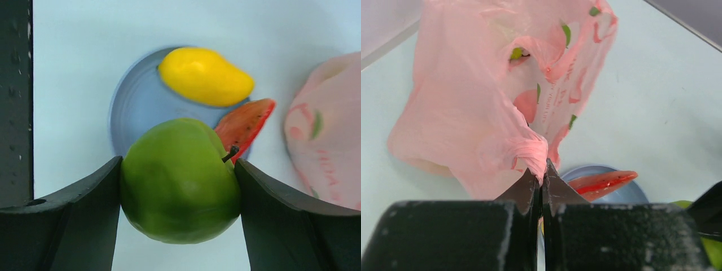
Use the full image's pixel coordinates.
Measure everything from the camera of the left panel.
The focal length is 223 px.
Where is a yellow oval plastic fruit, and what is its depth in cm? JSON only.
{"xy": [205, 76], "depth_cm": 24.9}
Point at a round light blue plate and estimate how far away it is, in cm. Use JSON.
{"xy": [133, 106], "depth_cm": 26.9}
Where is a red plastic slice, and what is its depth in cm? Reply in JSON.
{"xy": [244, 125], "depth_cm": 26.9}
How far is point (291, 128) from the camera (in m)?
0.344
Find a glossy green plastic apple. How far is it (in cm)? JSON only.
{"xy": [180, 189], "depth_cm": 10.7}
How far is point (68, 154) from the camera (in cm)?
24.9
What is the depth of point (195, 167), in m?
0.112
